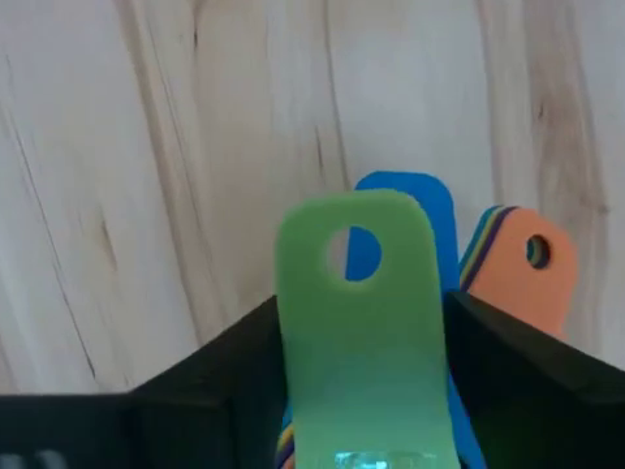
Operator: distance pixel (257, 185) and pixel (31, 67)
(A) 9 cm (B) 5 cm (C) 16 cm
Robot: (A) 9 cm
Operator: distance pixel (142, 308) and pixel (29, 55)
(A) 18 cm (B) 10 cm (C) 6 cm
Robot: (B) 10 cm
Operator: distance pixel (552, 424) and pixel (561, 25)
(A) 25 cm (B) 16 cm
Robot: (B) 16 cm
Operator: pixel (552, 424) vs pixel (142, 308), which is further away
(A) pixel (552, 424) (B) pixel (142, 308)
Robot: (B) pixel (142, 308)
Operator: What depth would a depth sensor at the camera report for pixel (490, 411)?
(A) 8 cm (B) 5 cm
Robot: (A) 8 cm
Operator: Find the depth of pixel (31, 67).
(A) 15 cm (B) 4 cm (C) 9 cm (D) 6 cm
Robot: (A) 15 cm
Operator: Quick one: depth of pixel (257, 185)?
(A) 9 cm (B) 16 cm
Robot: (B) 16 cm
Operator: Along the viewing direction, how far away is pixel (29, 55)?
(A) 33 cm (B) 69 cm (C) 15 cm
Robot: (C) 15 cm
